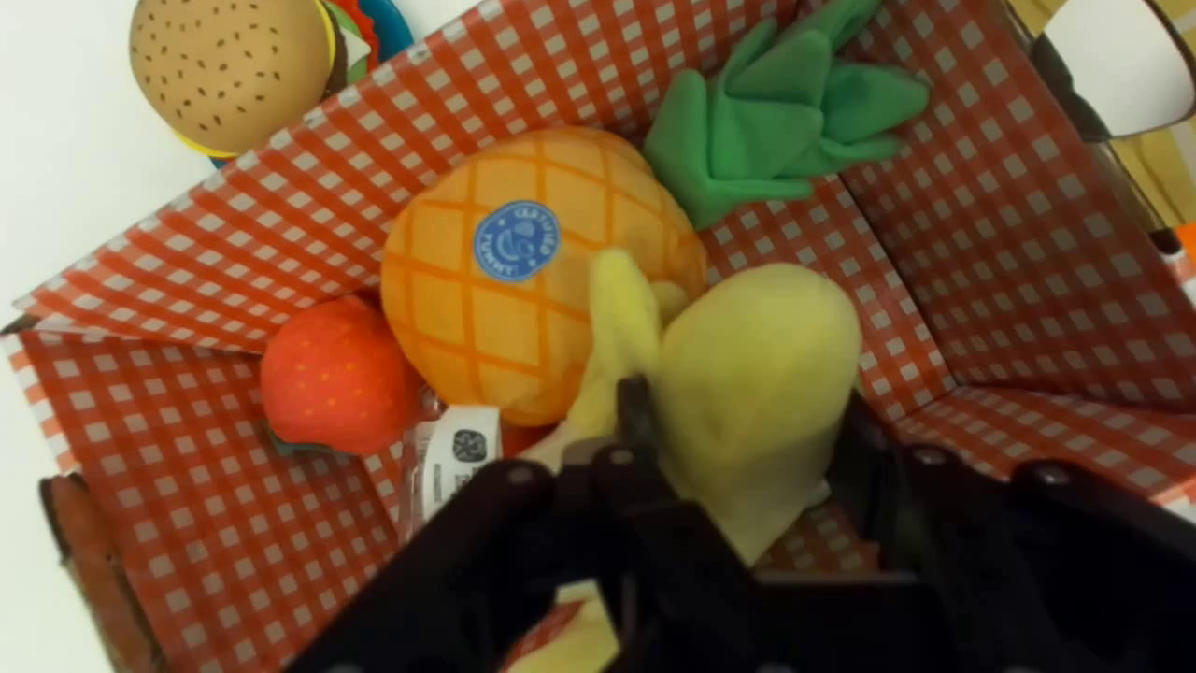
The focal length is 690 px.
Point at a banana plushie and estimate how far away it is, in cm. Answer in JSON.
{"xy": [745, 356], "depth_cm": 14.6}
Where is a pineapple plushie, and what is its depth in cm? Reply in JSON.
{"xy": [558, 194], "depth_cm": 18.0}
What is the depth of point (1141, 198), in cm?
14.8
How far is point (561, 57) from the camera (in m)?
0.192
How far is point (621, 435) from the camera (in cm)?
14.1
